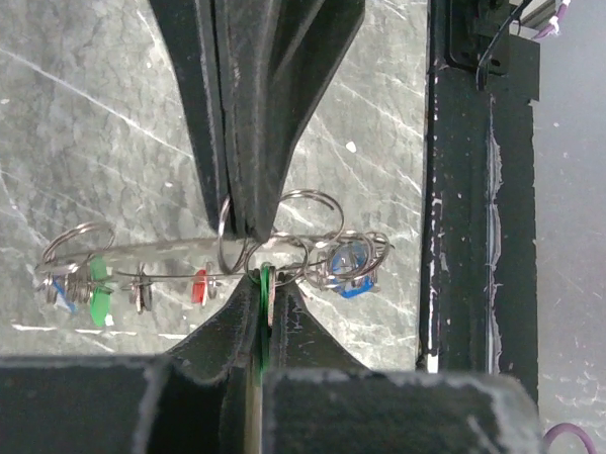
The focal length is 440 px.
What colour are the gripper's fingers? Black
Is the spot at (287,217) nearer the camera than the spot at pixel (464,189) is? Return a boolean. true
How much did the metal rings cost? I can't tell what they cost from a photo.
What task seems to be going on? Handling metal rings on a clear bar
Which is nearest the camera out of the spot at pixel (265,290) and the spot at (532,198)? the spot at pixel (265,290)
